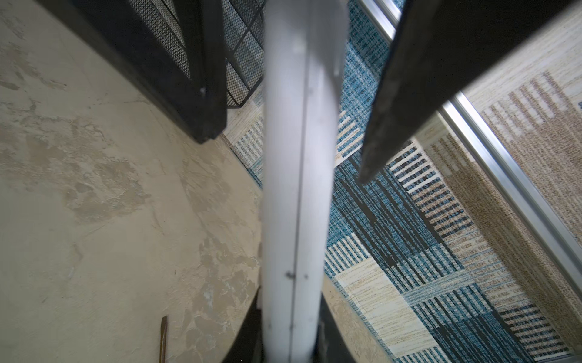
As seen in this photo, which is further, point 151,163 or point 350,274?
point 350,274

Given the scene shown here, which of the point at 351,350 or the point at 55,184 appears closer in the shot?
the point at 55,184

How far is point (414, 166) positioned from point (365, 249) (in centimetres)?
20.8

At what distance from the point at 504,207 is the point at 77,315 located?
0.622 metres

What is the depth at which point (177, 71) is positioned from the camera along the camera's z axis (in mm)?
61

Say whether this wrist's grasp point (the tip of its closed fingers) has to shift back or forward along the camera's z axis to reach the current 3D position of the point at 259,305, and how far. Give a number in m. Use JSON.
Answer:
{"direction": "back", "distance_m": 0.017}

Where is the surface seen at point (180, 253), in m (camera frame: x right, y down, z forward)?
(-0.142, 0.093, 0.272)

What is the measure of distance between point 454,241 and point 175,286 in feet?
1.678

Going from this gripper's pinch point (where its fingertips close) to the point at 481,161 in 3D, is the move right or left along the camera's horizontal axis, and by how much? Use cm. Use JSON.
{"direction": "right", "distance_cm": 29.6}

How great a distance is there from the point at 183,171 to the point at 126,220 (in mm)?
120

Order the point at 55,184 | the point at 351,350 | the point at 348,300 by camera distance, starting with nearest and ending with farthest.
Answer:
the point at 55,184
the point at 351,350
the point at 348,300

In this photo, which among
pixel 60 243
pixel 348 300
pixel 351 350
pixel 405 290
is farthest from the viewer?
pixel 348 300

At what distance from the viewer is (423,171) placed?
40.9cm

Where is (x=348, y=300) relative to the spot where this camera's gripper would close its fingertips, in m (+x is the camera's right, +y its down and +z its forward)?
(0.158, 0.244, 0.436)

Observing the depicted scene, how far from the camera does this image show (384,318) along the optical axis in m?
0.514

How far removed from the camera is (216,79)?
3.00 inches

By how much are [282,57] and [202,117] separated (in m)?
0.045

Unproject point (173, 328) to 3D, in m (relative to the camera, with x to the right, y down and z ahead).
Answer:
(-0.124, 0.152, 0.222)

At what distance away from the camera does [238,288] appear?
0.304 metres

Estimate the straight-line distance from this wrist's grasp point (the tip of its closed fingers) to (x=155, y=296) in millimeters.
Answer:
208

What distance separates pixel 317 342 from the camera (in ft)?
0.216

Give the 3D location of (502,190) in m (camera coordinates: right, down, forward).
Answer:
(0.328, 0.017, 0.313)

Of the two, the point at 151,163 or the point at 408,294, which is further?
the point at 408,294

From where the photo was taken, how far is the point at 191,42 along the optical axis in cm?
6.8

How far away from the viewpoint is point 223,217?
1.177 feet

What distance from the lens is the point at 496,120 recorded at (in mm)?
349

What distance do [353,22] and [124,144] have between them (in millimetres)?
434
